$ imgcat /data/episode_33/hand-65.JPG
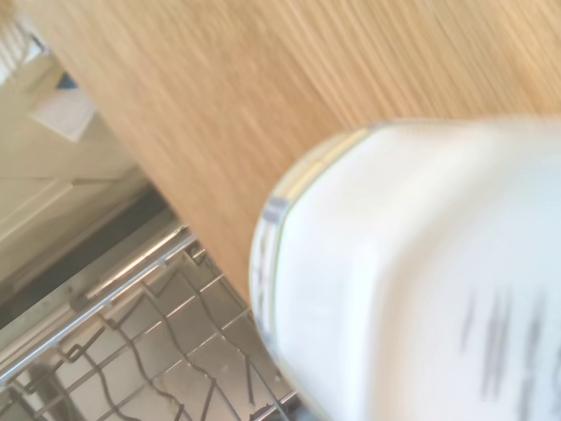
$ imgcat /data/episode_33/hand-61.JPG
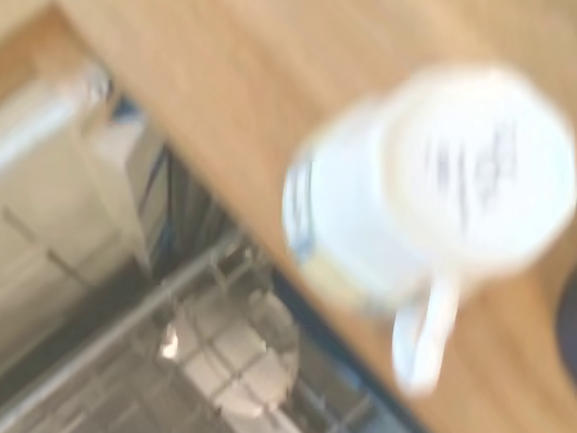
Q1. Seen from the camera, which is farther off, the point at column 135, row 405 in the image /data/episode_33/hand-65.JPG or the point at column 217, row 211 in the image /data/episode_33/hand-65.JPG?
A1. Farther: the point at column 135, row 405 in the image /data/episode_33/hand-65.JPG

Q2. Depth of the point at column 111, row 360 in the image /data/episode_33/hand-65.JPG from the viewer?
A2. Looks like 44.4 cm.

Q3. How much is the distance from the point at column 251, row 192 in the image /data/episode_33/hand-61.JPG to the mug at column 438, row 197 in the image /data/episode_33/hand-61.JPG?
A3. ~8.9 cm

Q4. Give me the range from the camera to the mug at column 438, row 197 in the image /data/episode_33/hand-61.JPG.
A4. Close to 21.0 cm.

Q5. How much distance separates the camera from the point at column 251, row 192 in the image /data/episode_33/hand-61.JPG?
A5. It's 28.0 cm away.

